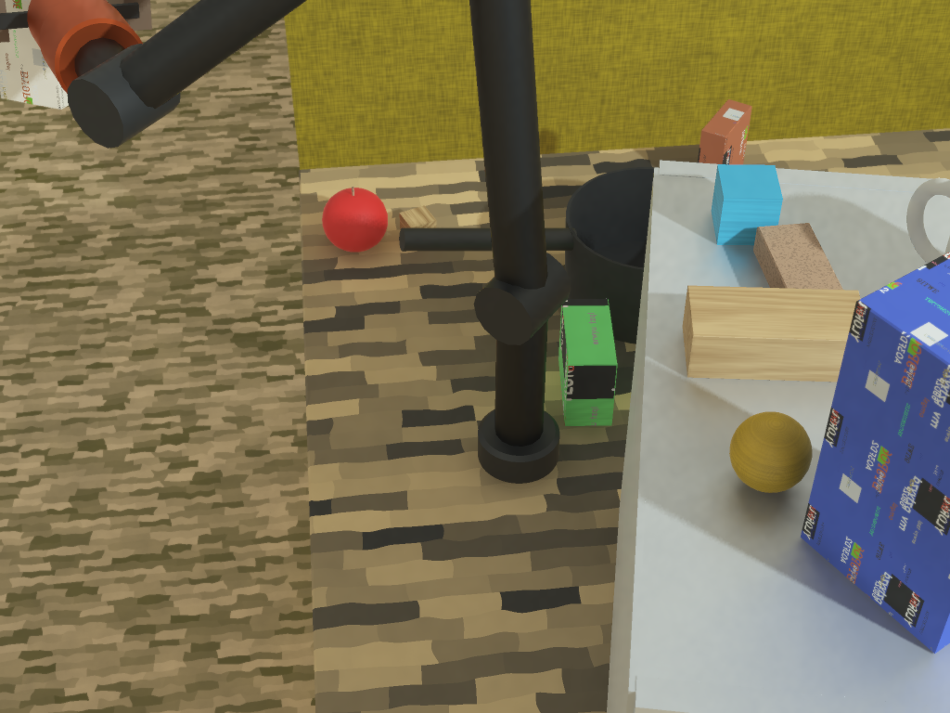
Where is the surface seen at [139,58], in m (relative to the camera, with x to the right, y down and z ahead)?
(-0.239, -0.212, 0.994)

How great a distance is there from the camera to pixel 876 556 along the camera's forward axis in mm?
675

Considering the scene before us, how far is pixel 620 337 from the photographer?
4.490 feet

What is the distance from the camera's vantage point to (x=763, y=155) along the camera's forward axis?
1.611m

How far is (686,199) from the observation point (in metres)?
0.944

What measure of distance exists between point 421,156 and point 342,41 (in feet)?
0.687

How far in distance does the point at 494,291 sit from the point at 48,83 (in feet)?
1.581

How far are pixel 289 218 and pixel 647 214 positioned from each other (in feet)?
3.967

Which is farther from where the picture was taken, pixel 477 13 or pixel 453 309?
pixel 453 309

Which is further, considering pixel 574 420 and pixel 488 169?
pixel 574 420

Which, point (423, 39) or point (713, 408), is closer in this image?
point (713, 408)

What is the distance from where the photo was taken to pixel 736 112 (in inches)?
59.70

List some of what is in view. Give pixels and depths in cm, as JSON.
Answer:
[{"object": "ball", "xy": [770, 452], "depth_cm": 71.7}, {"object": "box", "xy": [793, 258], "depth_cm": 86.2}]

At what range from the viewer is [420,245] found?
1.301 m

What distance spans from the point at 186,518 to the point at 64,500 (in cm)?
18.7

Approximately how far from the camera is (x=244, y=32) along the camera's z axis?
97.0cm

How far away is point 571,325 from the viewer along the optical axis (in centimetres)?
127.2

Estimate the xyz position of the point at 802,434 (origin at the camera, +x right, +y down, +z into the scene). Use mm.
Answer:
(170, 41, 725)
